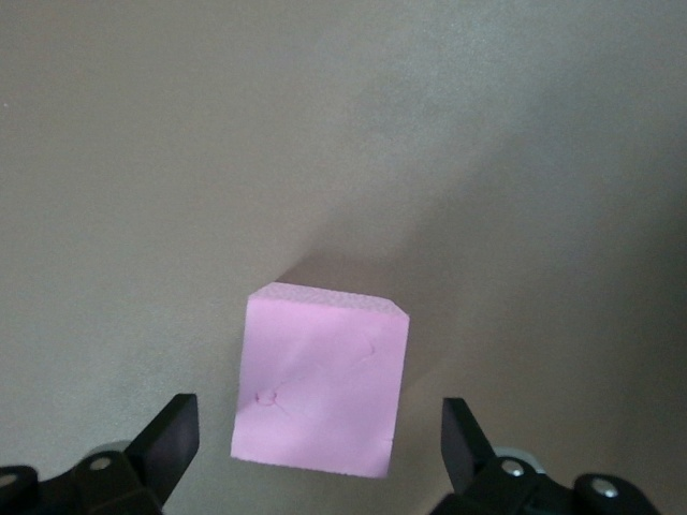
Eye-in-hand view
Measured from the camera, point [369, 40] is 21cm away.
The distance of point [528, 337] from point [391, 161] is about 11cm.
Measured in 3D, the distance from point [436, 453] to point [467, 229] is 12cm.
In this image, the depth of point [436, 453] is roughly 22cm.
